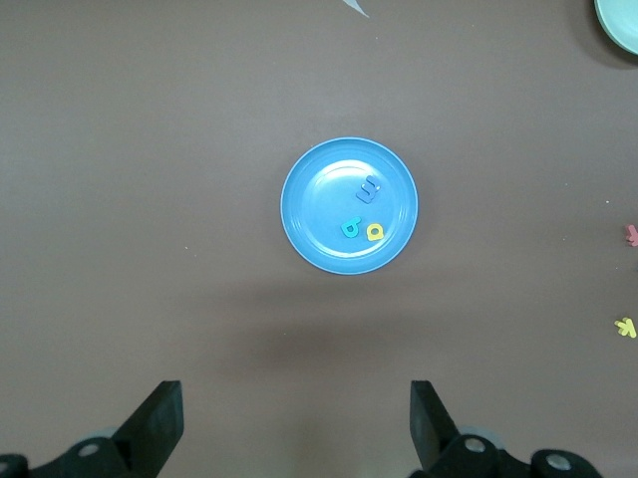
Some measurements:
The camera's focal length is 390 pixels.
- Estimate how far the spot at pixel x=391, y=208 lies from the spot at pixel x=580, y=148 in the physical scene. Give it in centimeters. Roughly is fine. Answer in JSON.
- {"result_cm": 29}
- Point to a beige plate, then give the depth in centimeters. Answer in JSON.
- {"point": null, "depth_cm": null}
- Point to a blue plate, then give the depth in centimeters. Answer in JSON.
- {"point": [317, 198], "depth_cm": 57}
